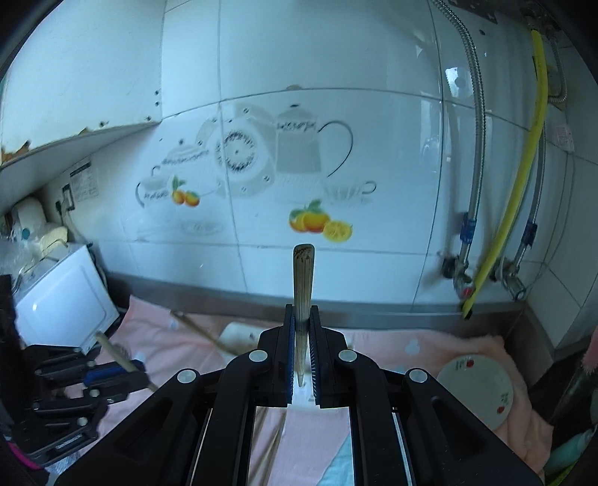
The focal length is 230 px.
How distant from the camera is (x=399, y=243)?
344 millimetres

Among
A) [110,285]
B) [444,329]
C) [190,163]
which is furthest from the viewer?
[110,285]

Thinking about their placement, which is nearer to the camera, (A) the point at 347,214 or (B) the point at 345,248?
(A) the point at 347,214

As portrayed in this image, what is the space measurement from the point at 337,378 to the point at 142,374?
0.493ft

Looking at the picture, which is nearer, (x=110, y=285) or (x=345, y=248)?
(x=345, y=248)

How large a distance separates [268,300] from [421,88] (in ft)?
1.463

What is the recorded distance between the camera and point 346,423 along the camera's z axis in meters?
0.306

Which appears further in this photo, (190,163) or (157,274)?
(157,274)

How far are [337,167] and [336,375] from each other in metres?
0.291

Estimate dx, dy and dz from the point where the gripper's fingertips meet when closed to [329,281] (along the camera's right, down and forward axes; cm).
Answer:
(5.5, 1.1, 27.5)

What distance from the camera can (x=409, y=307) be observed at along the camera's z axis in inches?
15.38

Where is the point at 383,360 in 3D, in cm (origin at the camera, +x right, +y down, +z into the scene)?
(17.3, 21.4, 40.9)

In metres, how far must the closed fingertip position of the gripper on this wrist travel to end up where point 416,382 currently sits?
0.080

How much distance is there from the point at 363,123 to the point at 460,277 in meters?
0.271

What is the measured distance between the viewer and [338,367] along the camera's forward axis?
73 mm

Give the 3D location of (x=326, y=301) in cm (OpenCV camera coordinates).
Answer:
(5.3, 8.8, 42.6)

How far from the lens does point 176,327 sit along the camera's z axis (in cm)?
49.0

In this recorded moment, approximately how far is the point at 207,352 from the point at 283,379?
46.2 centimetres

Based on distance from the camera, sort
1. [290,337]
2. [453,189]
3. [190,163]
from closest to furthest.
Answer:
[290,337], [453,189], [190,163]

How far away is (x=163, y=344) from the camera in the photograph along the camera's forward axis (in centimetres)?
45.1

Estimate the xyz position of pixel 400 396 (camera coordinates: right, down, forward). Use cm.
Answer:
(3.4, 4.8, 6.1)

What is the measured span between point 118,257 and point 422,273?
738 millimetres

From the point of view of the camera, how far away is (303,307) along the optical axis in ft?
0.337

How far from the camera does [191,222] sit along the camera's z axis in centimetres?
39.8

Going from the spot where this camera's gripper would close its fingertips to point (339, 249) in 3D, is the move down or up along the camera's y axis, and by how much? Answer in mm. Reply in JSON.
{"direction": "up", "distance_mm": 45}

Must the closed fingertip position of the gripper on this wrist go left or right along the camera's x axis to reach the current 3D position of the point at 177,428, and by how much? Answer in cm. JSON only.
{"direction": "left", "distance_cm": 3.2}

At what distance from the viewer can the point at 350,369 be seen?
70 mm
